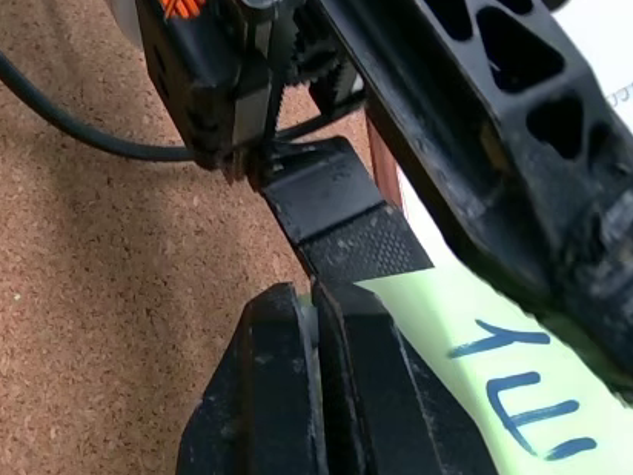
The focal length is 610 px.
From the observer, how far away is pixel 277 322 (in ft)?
0.26

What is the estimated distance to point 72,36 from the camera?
0.688 feet

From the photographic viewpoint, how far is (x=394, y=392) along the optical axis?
7.0 cm

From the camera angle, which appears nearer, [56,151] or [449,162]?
[449,162]

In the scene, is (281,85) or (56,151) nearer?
(281,85)

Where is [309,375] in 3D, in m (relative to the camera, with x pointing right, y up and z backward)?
(-0.001, -0.016, -0.071)

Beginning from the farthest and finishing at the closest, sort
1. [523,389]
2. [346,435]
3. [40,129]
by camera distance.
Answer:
[40,129], [523,389], [346,435]

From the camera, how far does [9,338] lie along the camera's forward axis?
5.83 inches

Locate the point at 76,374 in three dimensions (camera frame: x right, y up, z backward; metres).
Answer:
(-0.065, -0.037, -0.157)

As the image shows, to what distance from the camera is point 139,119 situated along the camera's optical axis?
0.707 ft

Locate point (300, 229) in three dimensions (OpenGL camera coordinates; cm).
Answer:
(-0.4, 0.2, -13.8)

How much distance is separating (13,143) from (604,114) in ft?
0.52

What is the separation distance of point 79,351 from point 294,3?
114 mm

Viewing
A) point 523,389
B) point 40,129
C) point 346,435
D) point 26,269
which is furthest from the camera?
point 40,129

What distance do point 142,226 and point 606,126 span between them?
149mm

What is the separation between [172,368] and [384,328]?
0.12 meters

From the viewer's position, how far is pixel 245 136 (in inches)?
4.76

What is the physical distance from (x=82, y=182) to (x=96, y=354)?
0.06m

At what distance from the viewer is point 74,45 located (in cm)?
20.8

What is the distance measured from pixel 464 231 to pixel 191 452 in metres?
0.04

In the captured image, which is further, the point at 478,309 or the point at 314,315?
the point at 478,309

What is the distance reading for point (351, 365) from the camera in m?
0.07

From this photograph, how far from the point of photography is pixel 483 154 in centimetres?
8.2
